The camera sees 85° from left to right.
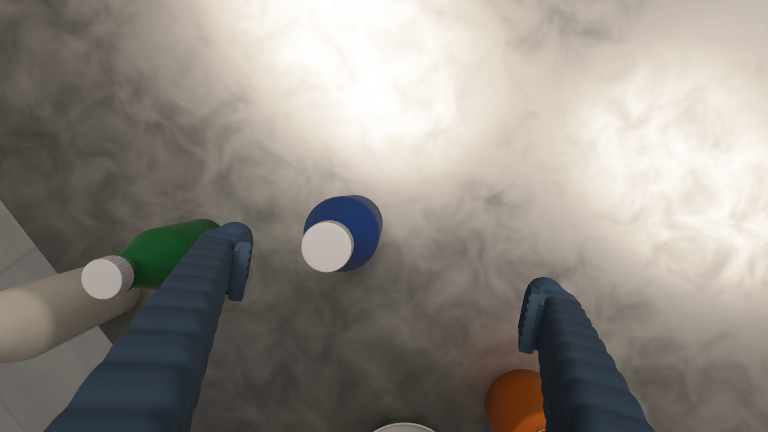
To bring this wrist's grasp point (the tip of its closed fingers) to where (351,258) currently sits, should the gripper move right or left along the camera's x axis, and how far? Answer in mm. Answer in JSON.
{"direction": "left", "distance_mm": 27}

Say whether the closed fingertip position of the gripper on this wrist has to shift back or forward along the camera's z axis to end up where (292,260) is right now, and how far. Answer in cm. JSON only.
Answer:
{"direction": "forward", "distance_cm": 20.2}

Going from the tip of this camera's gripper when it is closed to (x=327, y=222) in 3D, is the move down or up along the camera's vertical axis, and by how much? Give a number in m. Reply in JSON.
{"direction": "up", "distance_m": 0.043}

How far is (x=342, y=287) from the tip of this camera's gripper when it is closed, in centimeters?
21.5

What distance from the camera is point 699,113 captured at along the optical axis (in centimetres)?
48.2

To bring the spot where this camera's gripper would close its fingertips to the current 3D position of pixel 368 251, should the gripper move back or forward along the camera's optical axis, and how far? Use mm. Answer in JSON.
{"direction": "forward", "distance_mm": 44}

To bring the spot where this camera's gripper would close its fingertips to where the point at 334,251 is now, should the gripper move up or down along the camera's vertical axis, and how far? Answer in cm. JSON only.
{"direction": "up", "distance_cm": 2.4}

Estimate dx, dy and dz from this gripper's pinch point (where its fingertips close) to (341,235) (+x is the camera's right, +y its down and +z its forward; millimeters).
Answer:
(-30, -34, -23)

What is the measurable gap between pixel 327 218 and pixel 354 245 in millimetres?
29

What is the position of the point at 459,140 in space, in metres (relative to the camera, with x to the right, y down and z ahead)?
(0.088, -0.088, 0.487)

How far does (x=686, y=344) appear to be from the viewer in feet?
1.66

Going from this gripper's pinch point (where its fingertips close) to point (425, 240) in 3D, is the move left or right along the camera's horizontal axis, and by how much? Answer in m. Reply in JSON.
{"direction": "right", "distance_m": 0.048}

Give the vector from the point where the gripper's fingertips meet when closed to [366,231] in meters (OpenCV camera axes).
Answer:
(-0.015, -0.035, 0.035)

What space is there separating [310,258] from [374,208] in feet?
0.50

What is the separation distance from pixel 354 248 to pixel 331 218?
0.03 meters

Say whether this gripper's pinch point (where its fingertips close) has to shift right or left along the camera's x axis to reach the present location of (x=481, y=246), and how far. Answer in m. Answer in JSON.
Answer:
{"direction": "right", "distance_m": 0.114}

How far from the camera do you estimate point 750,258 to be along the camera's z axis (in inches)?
19.54

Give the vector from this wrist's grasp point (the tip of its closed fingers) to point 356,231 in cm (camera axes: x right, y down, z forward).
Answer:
(-2.2, -3.5, 1.9)

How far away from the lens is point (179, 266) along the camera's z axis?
18.8cm

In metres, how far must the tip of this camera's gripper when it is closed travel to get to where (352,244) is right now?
0.04
